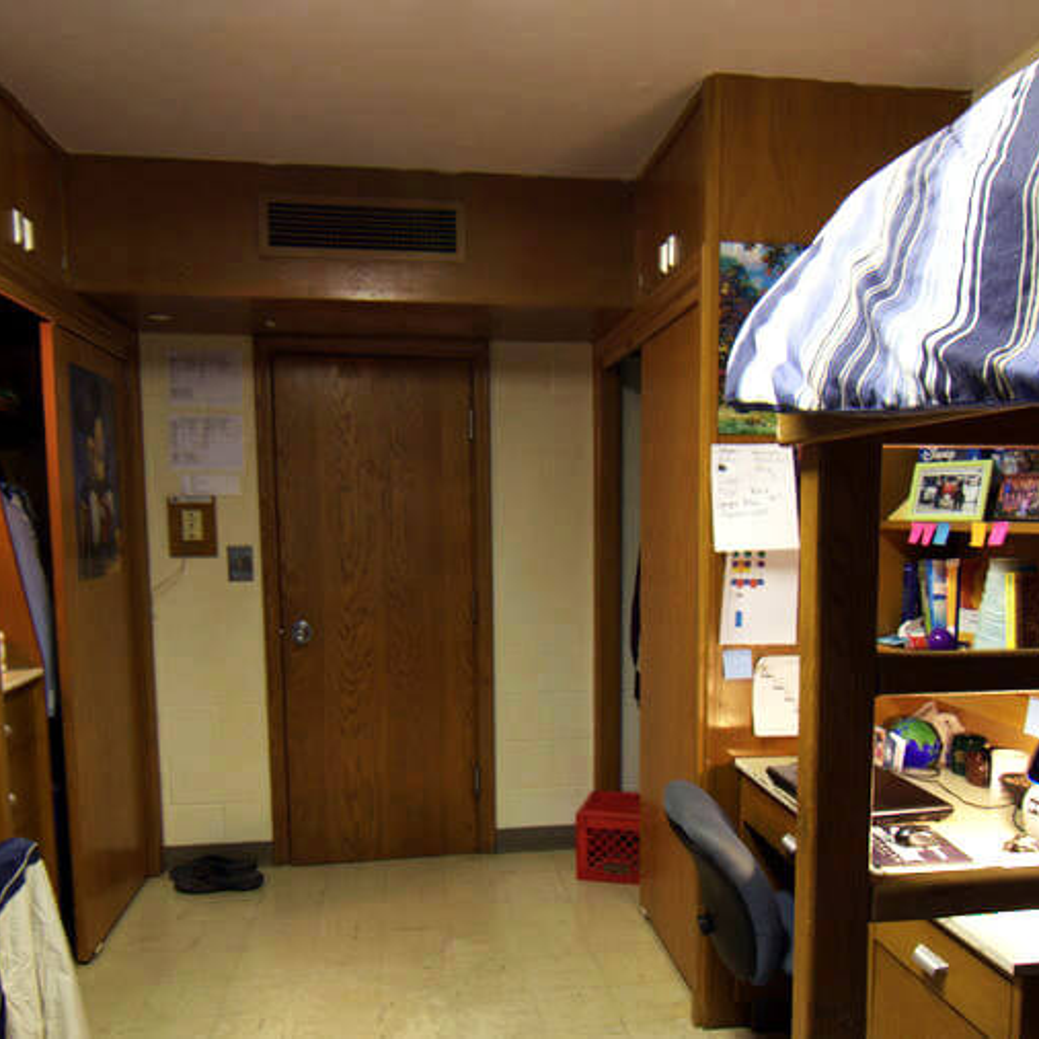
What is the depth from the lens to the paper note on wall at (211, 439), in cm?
272.9
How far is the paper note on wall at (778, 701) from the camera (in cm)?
191.3
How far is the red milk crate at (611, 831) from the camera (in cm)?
273.6
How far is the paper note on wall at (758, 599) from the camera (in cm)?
189.3
